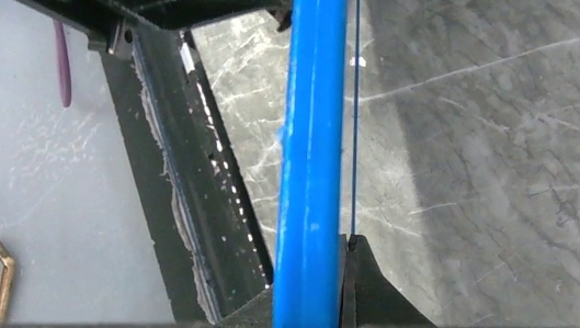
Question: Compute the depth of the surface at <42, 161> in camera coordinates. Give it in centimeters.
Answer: Maybe 62.2 cm.

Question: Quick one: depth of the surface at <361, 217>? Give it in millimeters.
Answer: Its depth is about 307 mm.

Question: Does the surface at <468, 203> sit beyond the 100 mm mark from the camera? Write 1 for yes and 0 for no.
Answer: 1

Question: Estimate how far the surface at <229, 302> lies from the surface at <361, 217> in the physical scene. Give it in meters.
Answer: I get 0.141 m.

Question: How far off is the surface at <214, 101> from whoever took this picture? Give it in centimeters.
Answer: Its depth is about 41.7 cm.

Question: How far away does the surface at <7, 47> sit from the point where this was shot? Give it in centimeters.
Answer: It's roughly 71.7 cm from the lens.

